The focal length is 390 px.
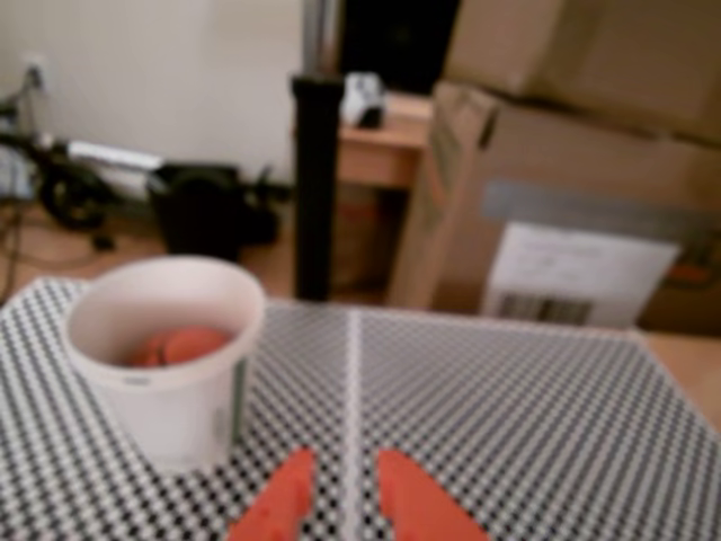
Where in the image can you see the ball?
[180,344]

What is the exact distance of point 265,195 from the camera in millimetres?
1152

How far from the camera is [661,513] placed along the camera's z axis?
23.2 centimetres

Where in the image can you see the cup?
[170, 396]

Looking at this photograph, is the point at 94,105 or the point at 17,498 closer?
the point at 17,498

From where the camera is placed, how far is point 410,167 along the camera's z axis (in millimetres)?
792

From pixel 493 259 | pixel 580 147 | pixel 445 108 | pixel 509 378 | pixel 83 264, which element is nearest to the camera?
pixel 509 378

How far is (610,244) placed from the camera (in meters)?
0.450

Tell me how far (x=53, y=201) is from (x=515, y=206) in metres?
1.268

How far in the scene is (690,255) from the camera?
45.6cm

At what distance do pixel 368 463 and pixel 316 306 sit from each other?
140 mm

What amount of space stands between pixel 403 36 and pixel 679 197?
76.7 centimetres

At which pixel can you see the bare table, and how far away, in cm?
(541, 427), 27.0 cm

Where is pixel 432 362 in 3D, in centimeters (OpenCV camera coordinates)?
(5.7, 6.7, 30.3)

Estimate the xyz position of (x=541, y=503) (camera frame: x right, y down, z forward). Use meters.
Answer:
(0.107, 0.133, 0.229)

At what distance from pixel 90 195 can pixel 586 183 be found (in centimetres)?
125.0

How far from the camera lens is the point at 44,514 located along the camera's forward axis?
18.8 centimetres

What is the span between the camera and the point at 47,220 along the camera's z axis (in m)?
1.140

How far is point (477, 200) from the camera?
43.0cm

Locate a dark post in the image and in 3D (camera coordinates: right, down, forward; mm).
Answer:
(316, 180), at (-32, -72, 295)

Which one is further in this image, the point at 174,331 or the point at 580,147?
the point at 580,147
